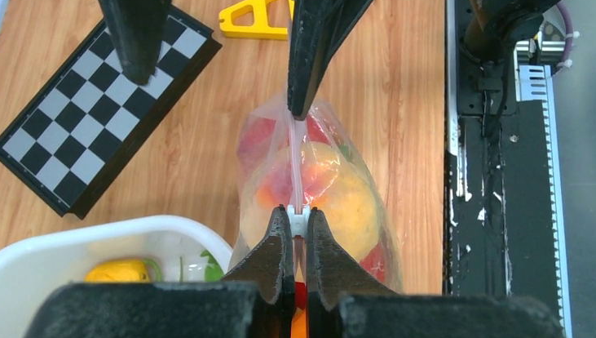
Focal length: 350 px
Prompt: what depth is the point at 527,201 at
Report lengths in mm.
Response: 414 millimeters.

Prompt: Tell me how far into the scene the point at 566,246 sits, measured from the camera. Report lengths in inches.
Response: 15.7 inches.

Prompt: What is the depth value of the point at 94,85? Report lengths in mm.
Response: 492 millimeters.

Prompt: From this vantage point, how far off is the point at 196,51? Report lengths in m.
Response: 0.484 meters.

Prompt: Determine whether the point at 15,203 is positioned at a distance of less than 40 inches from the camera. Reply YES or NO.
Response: YES.

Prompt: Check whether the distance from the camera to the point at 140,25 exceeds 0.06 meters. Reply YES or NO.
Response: YES.

